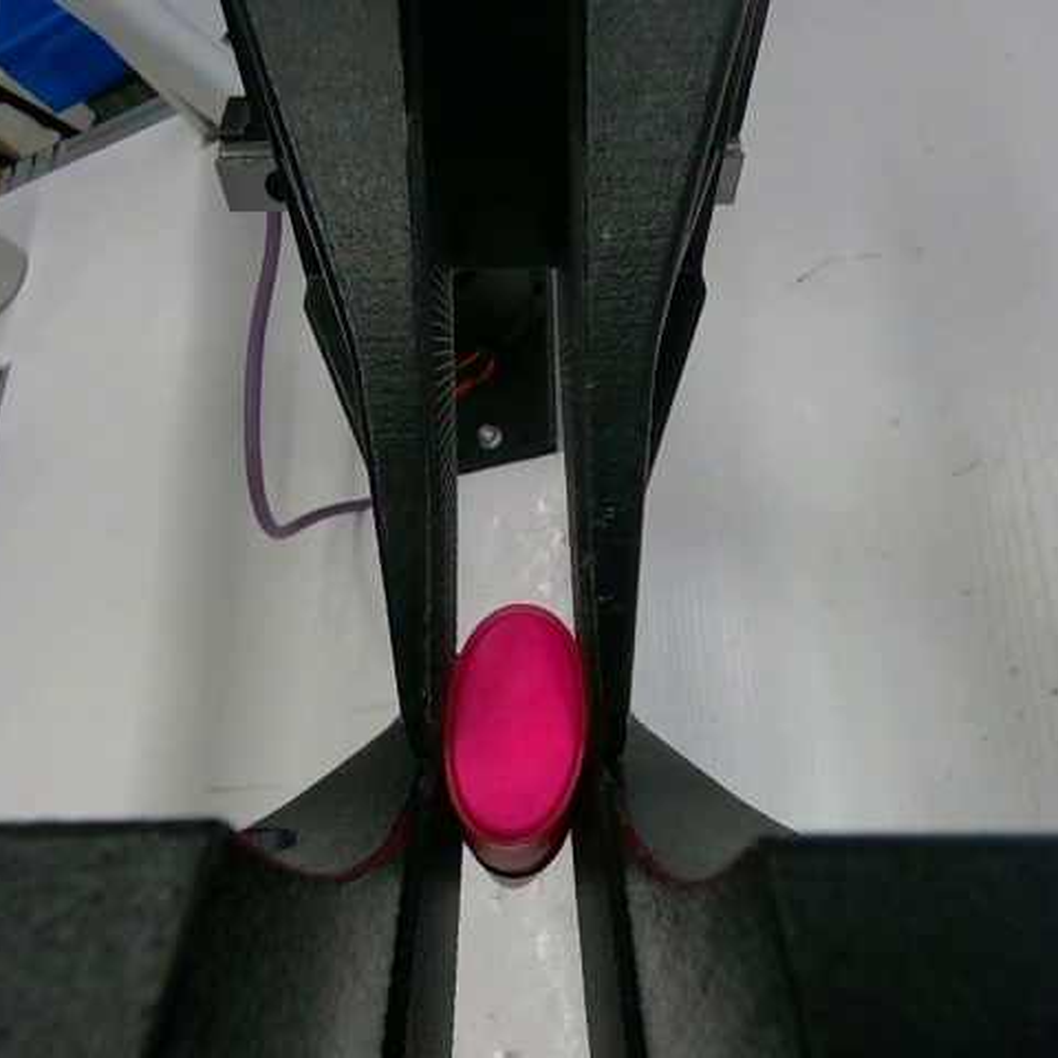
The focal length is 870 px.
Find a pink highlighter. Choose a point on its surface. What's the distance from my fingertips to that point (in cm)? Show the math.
Where the fingertips would meet: pixel (520, 647), depth ≈ 14.9 cm
Pink highlighter: pixel (519, 726), depth ≈ 9.4 cm
Ahead = object depth - fingertip depth = 9.4 - 14.9 = -5.5 cm
Right of the fingertips ≈ 0.0 cm
Down from the fingertips ≈ 0.2 cm
Distance = √(ahead² + right² + down²) = √((-5.5)² + 0.0² + 0.2²) = 5.5 cm
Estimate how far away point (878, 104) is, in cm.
46.0
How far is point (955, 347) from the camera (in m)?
0.400
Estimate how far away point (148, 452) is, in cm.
61.6
